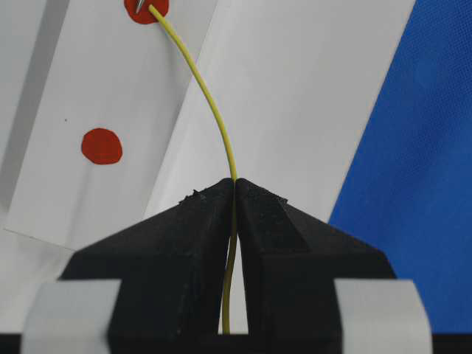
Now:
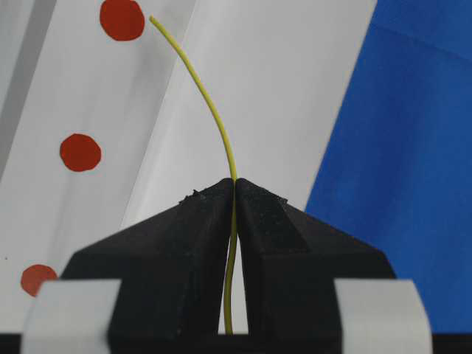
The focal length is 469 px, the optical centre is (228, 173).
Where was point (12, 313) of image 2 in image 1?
[72, 180]
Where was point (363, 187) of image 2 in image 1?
[441, 66]
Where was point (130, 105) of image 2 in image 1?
out of view
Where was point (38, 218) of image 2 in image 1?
[101, 76]
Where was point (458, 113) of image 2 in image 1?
out of view
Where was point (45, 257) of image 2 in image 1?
[107, 119]
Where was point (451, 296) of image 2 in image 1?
out of view
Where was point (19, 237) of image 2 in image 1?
[80, 97]
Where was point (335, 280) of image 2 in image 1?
on the gripper
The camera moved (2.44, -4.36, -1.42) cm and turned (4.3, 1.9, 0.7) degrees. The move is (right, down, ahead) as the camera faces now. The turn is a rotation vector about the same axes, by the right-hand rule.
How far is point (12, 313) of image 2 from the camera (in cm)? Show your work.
Match in image 1: (72, 180)
Lens distortion: small
Without the rotation = (72, 180) rotated by (-4.3, -1.9, -0.7) degrees = (54, 218)
Shift in y = 218 - 313 = -95 px
Pixels from centre = 218 - 173 = 45 px
Depth = (focal length * move down - pixels from centre * move ahead) / shift = (469 * (-4.36) - 45 * (-1.42)) / (-95) = (-2044.84 - (-63.9)) / (-95) = -1980.94 / (-95) = 20.9 cm
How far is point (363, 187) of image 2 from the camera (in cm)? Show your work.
Match in image 1: (441, 66)
Lens distortion: small
Without the rotation = (441, 66) rotated by (-4.3, -1.9, -0.7) degrees = (419, 101)
Shift in y = 101 - 187 = -86 px
Pixels from centre = 101 - 173 = -72 px
Depth = (focal length * move down - pixels from centre * move ahead) / shift = (469 * (-4.36) - (-72) * (-1.42)) / (-86) = (-2044.84 - 102.24) / (-86) = -2147.08 / (-86) = 25.0 cm
